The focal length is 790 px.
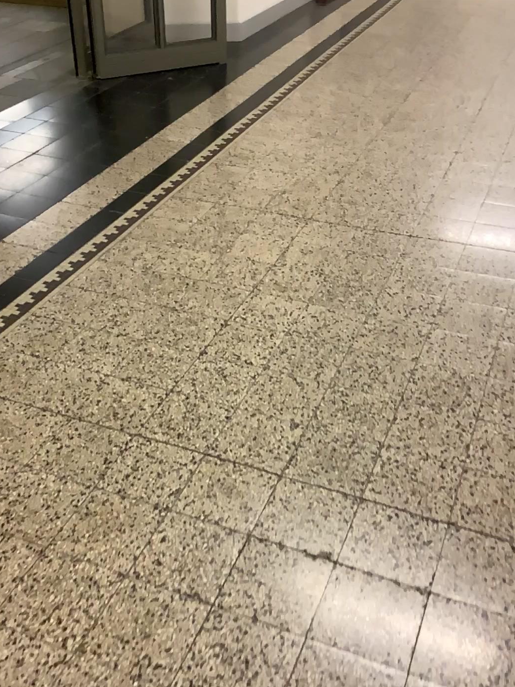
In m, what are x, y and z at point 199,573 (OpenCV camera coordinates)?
(-0.12, 0.49, 1.68)

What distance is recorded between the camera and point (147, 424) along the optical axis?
6.84 ft

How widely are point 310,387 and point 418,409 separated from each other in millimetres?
302

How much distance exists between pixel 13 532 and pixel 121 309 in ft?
3.21

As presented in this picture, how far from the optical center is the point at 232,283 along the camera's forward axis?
107 inches

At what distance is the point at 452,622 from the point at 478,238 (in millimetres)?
1763

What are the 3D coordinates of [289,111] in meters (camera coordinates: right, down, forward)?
(0.17, -1.24, 4.27)

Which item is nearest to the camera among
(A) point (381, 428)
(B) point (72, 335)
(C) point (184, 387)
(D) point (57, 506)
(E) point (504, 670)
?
(E) point (504, 670)

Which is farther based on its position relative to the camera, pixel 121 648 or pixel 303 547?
pixel 303 547

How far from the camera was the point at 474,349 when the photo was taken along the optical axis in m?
2.38

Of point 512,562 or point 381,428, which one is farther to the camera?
point 381,428

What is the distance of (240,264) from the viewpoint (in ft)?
9.30

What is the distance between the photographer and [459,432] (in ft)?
6.77

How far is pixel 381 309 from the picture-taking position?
101 inches

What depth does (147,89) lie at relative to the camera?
4663 millimetres

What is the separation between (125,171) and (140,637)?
96.0 inches

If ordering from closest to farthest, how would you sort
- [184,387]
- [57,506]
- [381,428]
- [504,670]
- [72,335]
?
1. [504,670]
2. [57,506]
3. [381,428]
4. [184,387]
5. [72,335]

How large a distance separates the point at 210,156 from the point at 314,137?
1.84 feet

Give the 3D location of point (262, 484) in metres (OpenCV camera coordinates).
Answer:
(0.01, 0.34, 1.90)

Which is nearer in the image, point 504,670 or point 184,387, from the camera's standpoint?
point 504,670

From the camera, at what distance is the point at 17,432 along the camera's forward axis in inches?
81.2

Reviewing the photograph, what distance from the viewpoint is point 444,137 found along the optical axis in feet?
12.9

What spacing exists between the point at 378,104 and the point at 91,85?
1.70m
